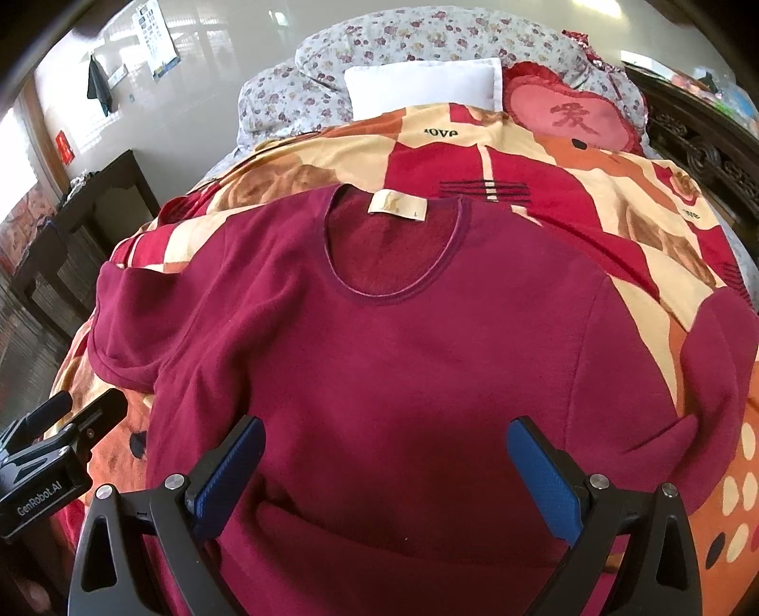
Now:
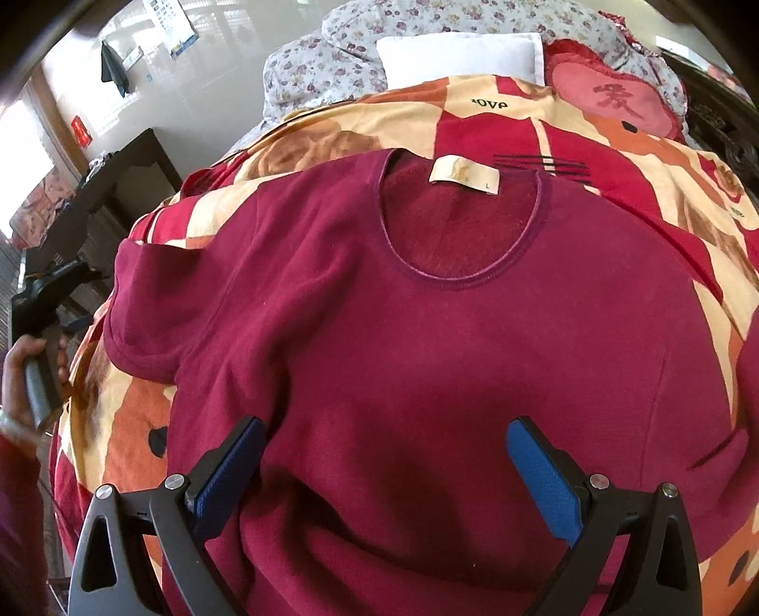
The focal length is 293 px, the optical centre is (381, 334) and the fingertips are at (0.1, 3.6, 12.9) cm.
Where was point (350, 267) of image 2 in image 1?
[299, 289]
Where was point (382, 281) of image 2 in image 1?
[325, 300]
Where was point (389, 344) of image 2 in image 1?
[331, 353]
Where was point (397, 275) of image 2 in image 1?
[337, 294]
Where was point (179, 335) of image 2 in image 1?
[158, 349]
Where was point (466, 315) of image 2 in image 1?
[392, 326]
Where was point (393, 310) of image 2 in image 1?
[334, 324]
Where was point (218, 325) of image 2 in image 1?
[191, 340]
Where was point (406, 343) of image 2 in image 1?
[344, 351]
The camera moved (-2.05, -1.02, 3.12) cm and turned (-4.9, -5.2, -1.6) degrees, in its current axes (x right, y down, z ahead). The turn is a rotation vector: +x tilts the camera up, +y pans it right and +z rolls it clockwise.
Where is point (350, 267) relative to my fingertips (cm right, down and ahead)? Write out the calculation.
In image 1: (299, 289)
Lens distortion: too large to triangulate
Estimated depth ≈ 17.3 cm
Right of the camera = (x − centre x) × depth / focal length = (350 − 381) × 17.3 / 293 = -1.8 cm
Down from the camera = (y − centre y) × depth / focal length = (267 − 334) × 17.3 / 293 = -4.0 cm
Offset = (right, down, depth) − fingertips = (-1.8, -4.0, 17.3) − (0.1, 3.6, 12.9) = (-1.9, -7.6, 4.4) cm
Between the fingers? no
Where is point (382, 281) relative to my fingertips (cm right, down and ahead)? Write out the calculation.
In image 1: (325, 300)
Lens distortion: small
Without the rotation = (325, 300) rotated by (4.9, 5.2, 1.6) degrees = (353, 274)
Disparity in x = 353 − 382 = -29 px
Pixels from centre = 353 − 381 = -28 px
Depth = (focal length × move right − pixels from centre × move ahead) / disparity = (293 × (-2.05) − (-28) × 3.12) / (-29) = (-600.65 − (-87.36)) / (-29) = -513.29 / (-29) = 17.7 cm
Right of the camera = (x − centre x) × depth / focal length = (382 − 381) × 17.7 / 293 = 0.1 cm
Down from the camera = (y − centre y) × depth / focal length = (281 − 334) × 17.7 / 293 = -3.2 cm
Offset = (right, down, depth) − fingertips = (0.1, -3.2, 17.7) − (0.1, 3.6, 12.9) = (0.0, -6.8, 4.8) cm
Between the fingers? no
